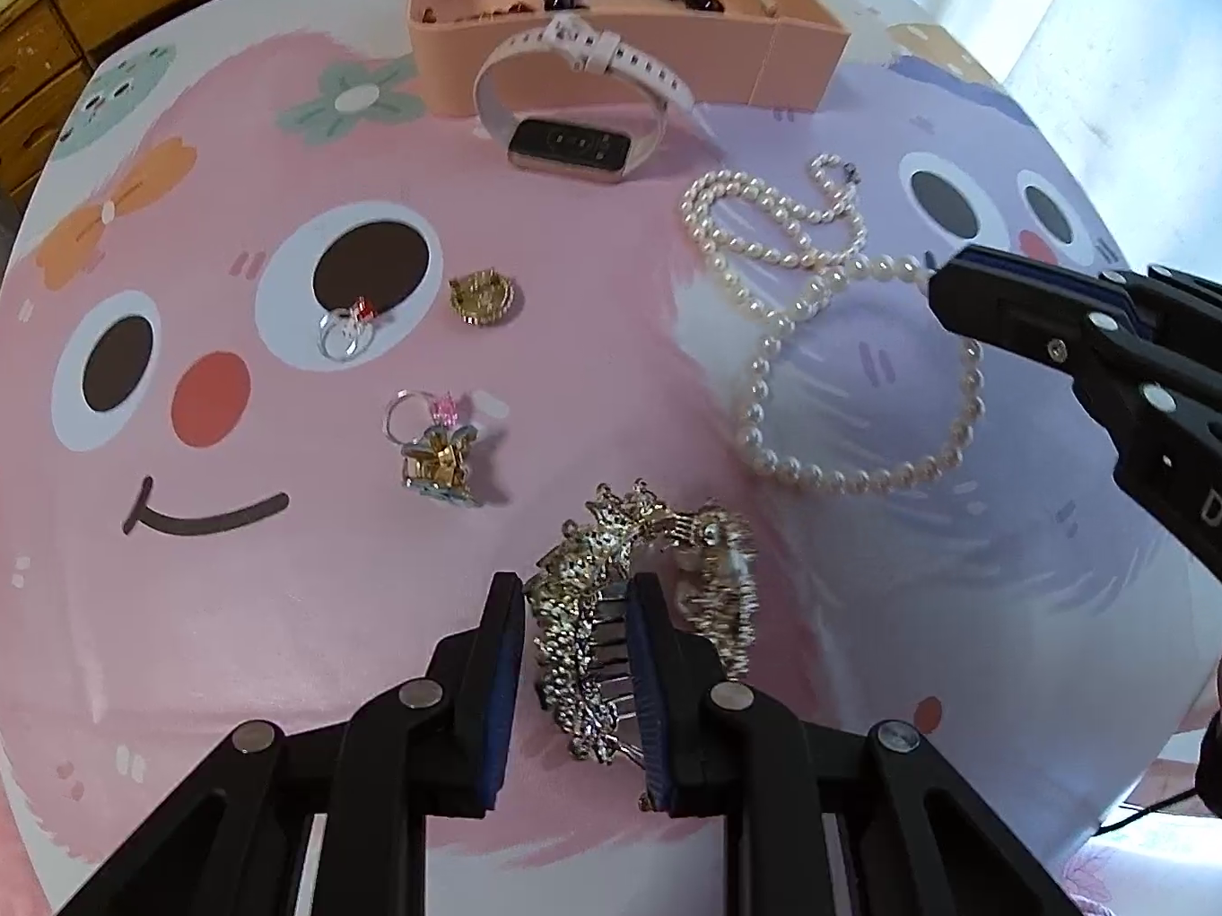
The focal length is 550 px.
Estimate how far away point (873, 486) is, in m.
0.152
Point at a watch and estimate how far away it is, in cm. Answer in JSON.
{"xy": [573, 104], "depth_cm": 19.3}
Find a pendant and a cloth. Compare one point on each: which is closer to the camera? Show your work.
Pendant: at (483, 297), depth ~ 16.2 cm
Cloth: at (120, 651), depth ~ 13.1 cm
Depths: 13.1 < 16.2
Closer: cloth
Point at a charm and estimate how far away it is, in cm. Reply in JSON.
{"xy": [438, 450], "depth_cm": 13.8}
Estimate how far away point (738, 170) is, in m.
0.187
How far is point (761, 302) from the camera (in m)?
0.168
